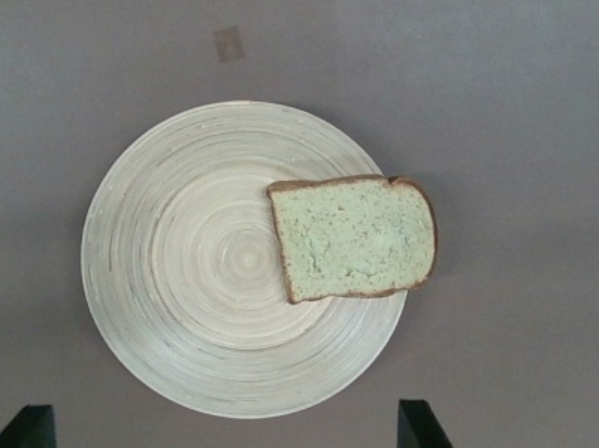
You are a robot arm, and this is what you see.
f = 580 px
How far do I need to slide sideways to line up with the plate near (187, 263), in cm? Approximately 6.7 cm left.
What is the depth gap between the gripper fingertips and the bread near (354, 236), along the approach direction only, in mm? The bread near (354, 236) is 355 mm ahead.
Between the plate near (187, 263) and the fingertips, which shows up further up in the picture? The plate near (187, 263) is further up in the picture.
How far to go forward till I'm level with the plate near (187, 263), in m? Estimated 0.399 m.
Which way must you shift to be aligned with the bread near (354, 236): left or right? My answer: right.
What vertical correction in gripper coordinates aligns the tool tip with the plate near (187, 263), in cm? Move the gripper 4.0 cm down.
